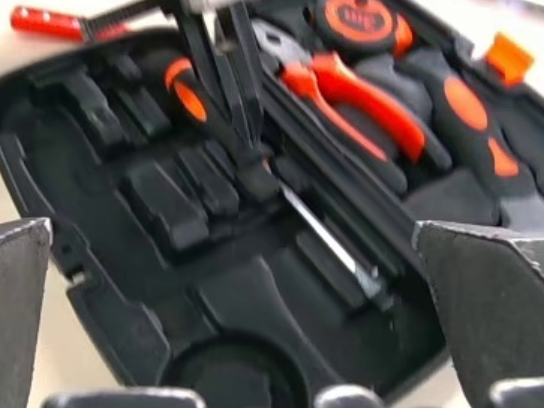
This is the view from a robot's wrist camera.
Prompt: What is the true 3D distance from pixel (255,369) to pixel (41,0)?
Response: Close to 27.4 centimeters.

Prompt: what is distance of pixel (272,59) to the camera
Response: Depth: 34.1 centimeters.

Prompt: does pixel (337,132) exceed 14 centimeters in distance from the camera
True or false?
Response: True.

